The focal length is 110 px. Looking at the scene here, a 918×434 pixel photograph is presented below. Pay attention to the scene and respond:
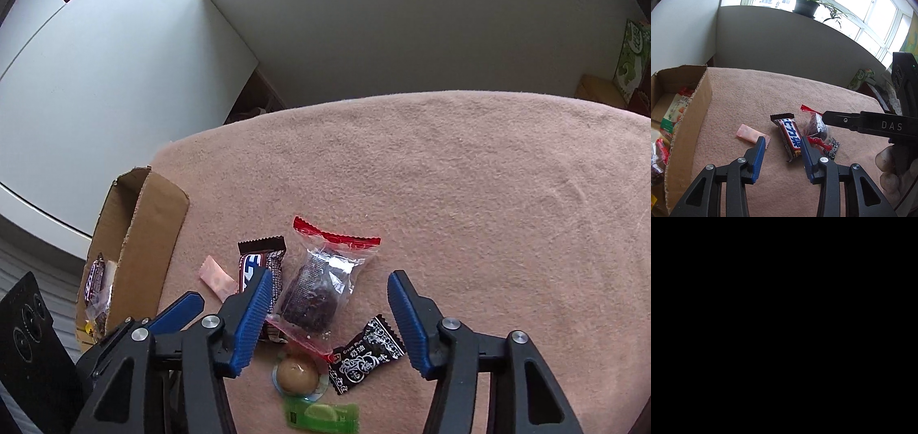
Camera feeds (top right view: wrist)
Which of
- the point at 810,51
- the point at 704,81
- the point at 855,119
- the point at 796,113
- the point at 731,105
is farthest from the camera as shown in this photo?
the point at 810,51

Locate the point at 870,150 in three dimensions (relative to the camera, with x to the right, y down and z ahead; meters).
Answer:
(0.214, 0.102, 0.194)

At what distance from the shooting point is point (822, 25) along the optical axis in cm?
49.7

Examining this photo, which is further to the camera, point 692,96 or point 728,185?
point 692,96

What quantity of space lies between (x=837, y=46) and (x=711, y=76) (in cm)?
75.7

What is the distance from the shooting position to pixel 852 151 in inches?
7.18

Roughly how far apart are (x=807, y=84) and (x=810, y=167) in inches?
9.46

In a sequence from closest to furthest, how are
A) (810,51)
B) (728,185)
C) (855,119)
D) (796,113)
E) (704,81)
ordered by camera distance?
(728,185) → (855,119) → (704,81) → (796,113) → (810,51)

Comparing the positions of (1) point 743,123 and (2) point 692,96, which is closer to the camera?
(2) point 692,96

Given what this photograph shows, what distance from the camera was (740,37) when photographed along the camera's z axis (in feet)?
1.669

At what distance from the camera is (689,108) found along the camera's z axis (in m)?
0.088

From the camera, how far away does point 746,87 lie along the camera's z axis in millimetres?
214

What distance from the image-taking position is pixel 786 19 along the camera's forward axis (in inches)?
18.34

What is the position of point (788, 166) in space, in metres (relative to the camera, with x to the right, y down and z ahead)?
(0.006, 0.081, 0.137)

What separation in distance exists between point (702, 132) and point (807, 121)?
7.16 inches

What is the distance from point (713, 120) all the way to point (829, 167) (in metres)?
0.169

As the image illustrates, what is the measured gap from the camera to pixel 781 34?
0.535 m

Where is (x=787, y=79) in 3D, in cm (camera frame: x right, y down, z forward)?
(0.7, -7.5, 27.3)

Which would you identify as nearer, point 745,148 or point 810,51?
point 745,148

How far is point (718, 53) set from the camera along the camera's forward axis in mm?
550

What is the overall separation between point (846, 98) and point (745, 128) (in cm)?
30.2

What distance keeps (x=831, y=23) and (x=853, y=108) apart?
1.425m

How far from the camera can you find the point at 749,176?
0.064m
